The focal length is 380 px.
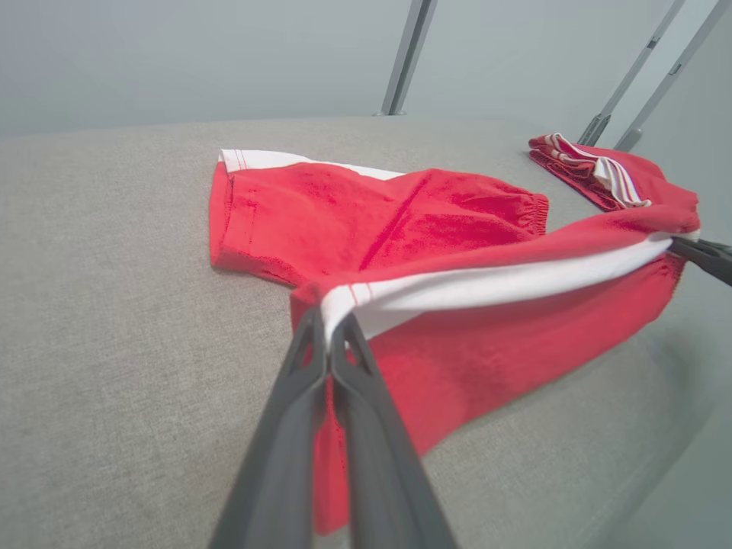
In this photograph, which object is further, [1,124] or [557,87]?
[557,87]

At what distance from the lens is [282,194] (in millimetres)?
282

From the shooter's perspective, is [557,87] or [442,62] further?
[557,87]

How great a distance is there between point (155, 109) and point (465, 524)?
2.297 feet

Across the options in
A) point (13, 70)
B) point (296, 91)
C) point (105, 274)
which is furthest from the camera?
point (296, 91)

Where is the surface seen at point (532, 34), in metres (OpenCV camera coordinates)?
(0.412, -0.594, 0.942)

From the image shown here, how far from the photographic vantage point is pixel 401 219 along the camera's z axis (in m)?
0.305

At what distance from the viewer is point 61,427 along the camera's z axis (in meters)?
0.160

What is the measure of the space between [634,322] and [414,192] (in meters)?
0.184

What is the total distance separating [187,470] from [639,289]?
0.285 meters

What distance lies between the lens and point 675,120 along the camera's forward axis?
4.120 feet

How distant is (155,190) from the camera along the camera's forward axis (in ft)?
0.929

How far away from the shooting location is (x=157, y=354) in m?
0.195

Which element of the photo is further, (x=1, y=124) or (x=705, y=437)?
(x=1, y=124)

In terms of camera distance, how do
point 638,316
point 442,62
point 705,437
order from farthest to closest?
1. point 442,62
2. point 705,437
3. point 638,316

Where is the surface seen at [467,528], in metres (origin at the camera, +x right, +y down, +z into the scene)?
(0.051, 0.130, 0.198)

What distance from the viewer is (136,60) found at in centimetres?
53.0

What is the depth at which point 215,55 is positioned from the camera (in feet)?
1.933

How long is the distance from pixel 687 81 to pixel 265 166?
4.871ft

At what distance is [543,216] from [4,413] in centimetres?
39.5

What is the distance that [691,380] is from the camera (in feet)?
1.091

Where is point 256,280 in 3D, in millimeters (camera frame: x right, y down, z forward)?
(-73, 5, 245)

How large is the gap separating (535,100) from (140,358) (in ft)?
4.107
